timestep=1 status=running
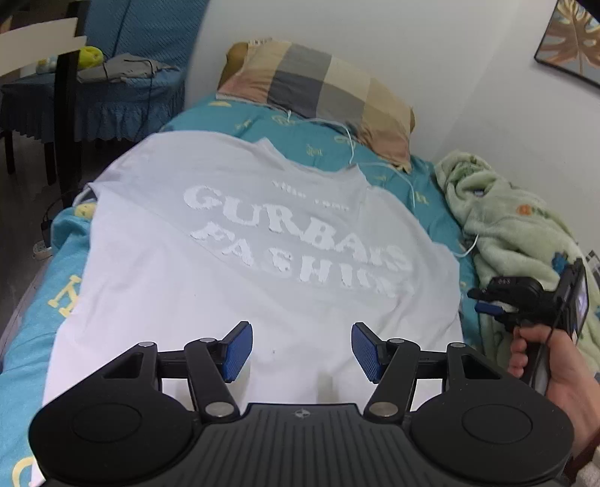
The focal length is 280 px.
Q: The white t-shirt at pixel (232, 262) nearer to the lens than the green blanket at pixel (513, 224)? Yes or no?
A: Yes
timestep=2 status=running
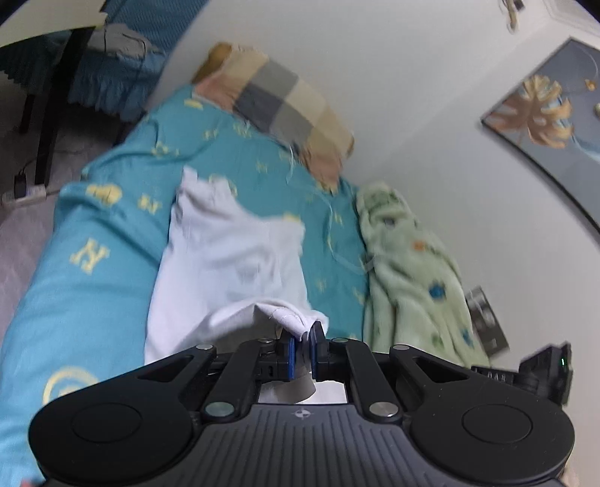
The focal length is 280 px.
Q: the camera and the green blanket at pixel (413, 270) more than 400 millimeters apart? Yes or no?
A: Yes
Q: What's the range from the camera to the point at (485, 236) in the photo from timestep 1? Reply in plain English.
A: Roughly 537 millimeters from the viewpoint.
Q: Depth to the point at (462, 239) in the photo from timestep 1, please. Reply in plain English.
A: It's roughly 648 millimeters from the lens.
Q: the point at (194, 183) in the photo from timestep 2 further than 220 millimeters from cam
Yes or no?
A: Yes
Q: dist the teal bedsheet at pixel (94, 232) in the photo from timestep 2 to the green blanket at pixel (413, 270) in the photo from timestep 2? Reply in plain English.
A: Roughly 709 millimeters in a straight line.
